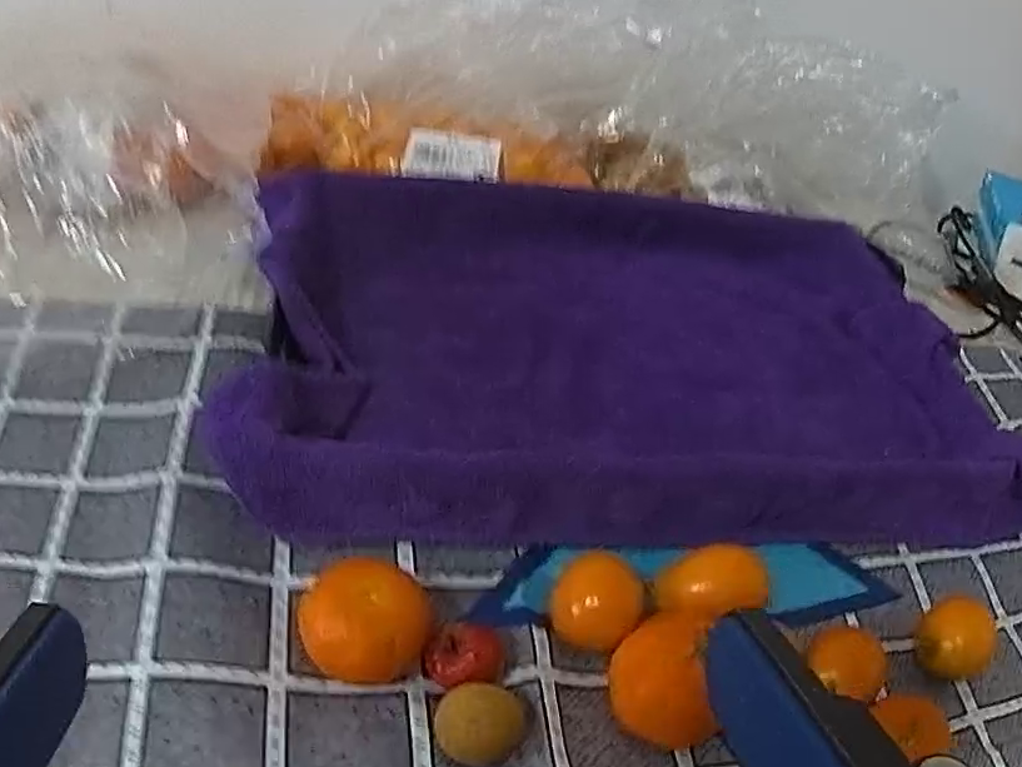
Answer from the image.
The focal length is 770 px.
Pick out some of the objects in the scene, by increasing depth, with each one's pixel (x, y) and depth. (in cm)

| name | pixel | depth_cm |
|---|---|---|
| orange fruit | [916, 723] | 18.3 |
| orange fruit | [657, 682] | 19.9 |
| orange fruit | [847, 660] | 20.5 |
| orange fruit | [368, 621] | 21.4 |
| orange fruit | [956, 640] | 21.5 |
| red apple | [458, 653] | 21.8 |
| orange fruit | [597, 599] | 22.7 |
| orange fruit | [713, 579] | 23.1 |

